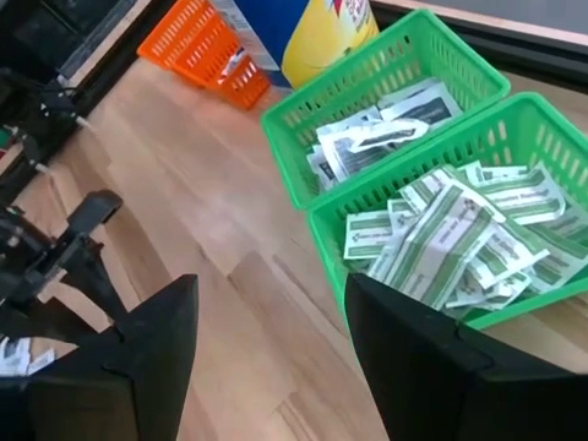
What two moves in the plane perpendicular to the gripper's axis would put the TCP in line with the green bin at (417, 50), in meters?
right by 0.132 m, up by 0.072 m
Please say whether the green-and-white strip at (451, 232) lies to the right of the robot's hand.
yes
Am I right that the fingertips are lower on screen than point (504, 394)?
no
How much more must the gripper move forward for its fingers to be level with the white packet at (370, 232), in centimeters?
14.7 cm
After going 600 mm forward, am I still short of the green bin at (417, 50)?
no
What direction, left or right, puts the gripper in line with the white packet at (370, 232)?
right
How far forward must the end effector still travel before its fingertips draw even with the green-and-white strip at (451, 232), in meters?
0.100 m
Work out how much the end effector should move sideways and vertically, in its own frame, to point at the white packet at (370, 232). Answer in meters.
right by 0.075 m, down by 0.044 m
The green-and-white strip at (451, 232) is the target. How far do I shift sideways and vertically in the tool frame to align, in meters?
right by 0.102 m, down by 0.025 m
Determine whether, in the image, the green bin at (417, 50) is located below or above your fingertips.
above
